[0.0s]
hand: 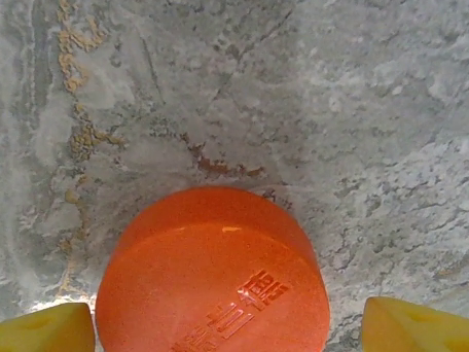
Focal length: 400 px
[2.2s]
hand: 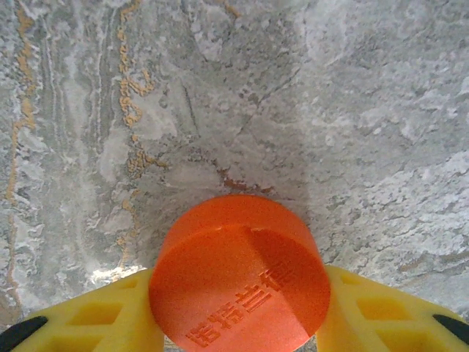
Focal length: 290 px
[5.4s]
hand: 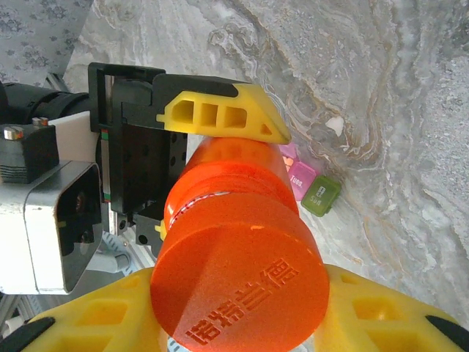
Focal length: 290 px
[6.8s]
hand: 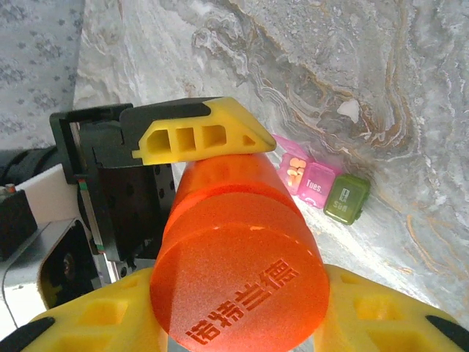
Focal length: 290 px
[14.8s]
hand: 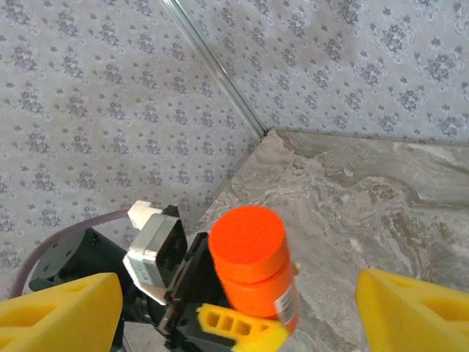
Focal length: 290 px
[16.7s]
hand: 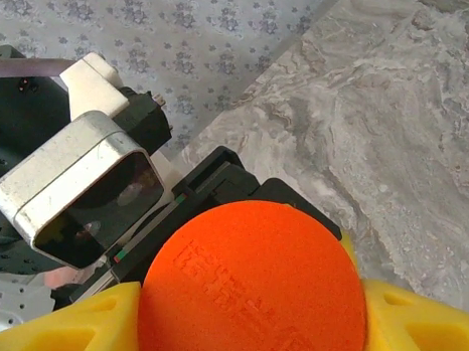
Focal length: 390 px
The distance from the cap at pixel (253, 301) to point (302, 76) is 63cm.
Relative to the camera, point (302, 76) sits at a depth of 67cm.
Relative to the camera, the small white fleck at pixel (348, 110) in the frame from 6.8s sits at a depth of 26cm.
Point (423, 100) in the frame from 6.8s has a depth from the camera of 22cm.
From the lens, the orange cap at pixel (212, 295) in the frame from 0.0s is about 8cm away.
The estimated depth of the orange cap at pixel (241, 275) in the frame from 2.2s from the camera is 8cm.
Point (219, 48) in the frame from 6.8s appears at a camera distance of 34cm.
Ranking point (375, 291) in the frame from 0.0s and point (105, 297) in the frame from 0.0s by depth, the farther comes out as point (375, 291) in the frame from 0.0s.
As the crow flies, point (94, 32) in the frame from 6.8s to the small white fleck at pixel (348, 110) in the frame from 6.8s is 48cm.
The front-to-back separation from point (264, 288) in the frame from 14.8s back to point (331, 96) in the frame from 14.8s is 48cm.
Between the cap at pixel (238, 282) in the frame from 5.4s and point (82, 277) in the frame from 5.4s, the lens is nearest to the cap at pixel (238, 282) in the frame from 5.4s.
